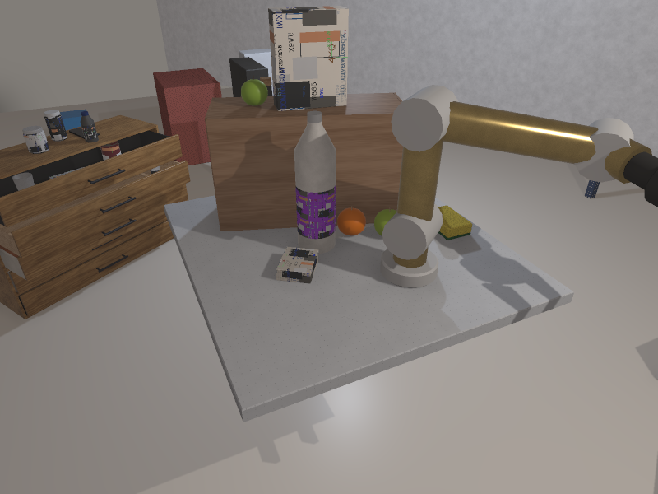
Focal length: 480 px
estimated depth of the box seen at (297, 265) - 1011 mm
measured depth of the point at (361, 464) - 1526 mm
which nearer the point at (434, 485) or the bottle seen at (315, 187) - the bottle seen at (315, 187)
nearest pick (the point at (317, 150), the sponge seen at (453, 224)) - the point at (317, 150)
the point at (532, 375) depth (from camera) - 1844 mm
